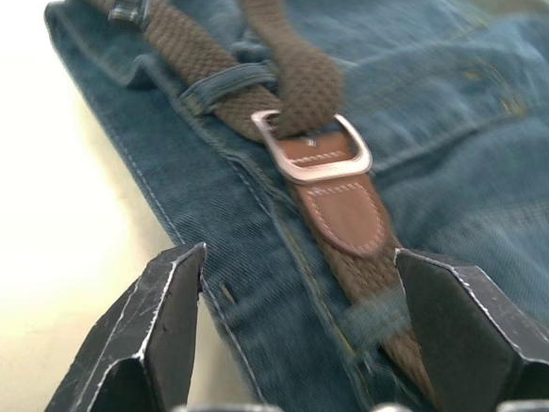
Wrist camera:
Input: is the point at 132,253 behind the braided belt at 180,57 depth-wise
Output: No
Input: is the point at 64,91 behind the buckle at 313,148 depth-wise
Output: Yes
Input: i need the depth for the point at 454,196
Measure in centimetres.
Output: About 16 centimetres.
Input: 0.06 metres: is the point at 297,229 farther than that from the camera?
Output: Yes
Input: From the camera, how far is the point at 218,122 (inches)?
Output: The camera is 6 inches from the point at 218,122.
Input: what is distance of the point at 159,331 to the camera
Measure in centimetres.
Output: Estimated at 7 centimetres.
